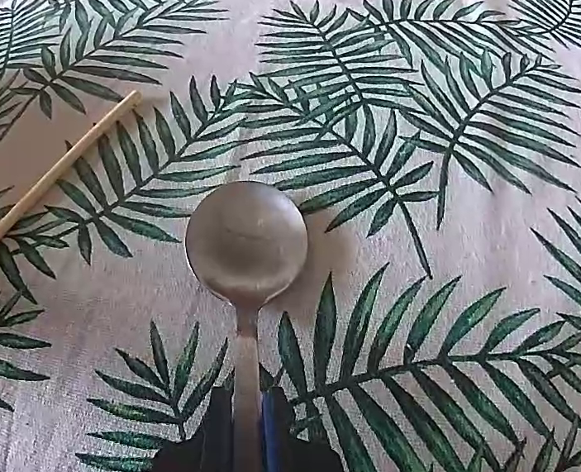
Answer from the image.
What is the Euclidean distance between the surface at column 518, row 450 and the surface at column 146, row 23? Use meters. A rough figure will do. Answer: 0.28 m
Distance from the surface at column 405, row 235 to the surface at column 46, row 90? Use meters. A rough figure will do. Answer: 0.19 m
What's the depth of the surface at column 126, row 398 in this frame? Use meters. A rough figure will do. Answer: 0.15 m
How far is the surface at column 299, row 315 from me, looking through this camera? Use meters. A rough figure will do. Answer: 0.17 m
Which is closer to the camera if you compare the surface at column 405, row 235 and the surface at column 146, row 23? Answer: The surface at column 405, row 235
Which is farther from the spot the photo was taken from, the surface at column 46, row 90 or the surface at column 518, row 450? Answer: The surface at column 46, row 90
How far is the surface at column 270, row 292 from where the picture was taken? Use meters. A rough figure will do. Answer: 0.16 m
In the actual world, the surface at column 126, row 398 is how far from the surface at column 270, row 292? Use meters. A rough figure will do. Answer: 0.06 m
